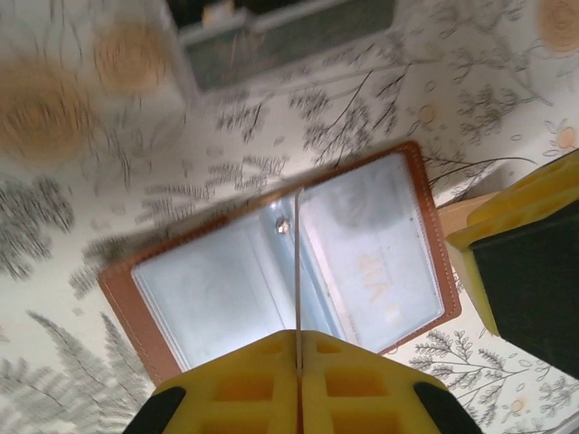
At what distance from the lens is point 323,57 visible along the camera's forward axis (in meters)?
0.16

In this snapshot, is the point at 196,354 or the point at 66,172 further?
the point at 196,354

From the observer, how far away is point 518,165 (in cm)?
19.8

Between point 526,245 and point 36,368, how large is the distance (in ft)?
0.64

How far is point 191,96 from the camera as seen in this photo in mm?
150

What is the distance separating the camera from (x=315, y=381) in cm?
6.5

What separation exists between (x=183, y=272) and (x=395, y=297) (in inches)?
4.18

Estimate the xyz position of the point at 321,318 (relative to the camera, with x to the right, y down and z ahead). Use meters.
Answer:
(0.014, 0.049, 0.172)

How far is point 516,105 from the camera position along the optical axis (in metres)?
0.19

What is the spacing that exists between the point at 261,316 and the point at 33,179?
111 millimetres

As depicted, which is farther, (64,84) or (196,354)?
(196,354)

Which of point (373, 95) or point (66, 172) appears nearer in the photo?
point (66, 172)

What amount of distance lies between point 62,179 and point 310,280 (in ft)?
0.38

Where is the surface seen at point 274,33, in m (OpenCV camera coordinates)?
(-0.007, -0.071, 0.136)

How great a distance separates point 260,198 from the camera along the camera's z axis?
0.543 feet

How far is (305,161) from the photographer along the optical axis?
16.7 centimetres

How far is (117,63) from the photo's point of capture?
0.14m

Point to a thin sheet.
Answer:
[298,262]
